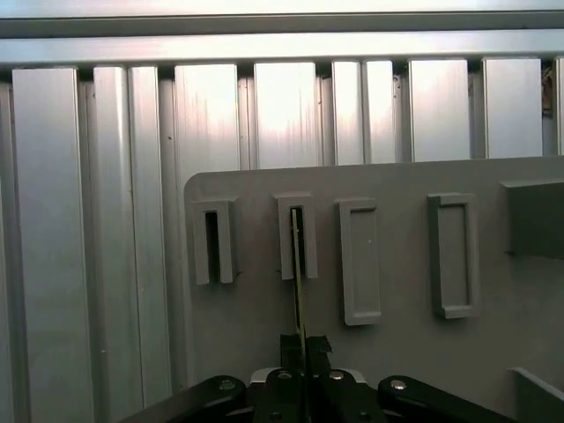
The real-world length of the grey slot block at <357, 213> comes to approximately 0.06 m.
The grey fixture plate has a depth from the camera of 0.17 m.
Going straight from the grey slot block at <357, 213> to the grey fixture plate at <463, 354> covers 0.09 m.
